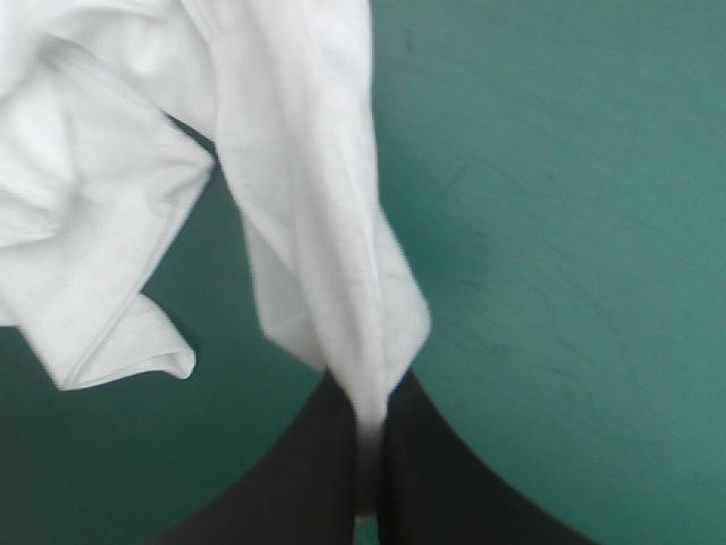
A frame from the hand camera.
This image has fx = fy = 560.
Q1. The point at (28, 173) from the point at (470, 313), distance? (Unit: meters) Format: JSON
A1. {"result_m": 0.184}

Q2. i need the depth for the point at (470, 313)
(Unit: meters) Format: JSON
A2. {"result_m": 0.241}

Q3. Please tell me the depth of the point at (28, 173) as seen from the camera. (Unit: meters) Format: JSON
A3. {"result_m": 0.214}

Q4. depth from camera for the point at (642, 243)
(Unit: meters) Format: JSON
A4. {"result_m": 0.232}

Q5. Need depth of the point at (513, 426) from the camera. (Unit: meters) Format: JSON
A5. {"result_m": 0.250}

